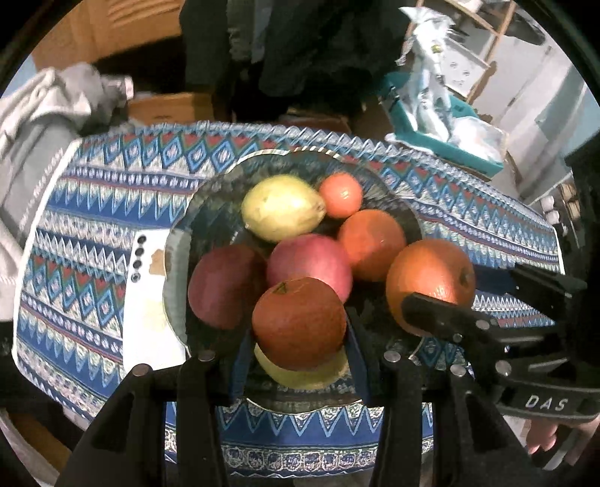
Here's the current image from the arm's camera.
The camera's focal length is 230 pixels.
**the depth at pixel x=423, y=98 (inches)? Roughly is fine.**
15 inches or so.

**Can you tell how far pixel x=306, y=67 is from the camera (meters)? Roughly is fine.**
Estimated at 0.35 meters.

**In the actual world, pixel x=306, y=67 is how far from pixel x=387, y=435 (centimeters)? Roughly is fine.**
Best guess: 52 centimeters.

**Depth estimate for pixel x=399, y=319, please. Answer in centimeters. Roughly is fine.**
It's about 12 centimeters away.

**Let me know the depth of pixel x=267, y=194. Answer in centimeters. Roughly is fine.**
19 centimeters from the camera.

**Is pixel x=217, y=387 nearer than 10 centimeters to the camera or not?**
yes

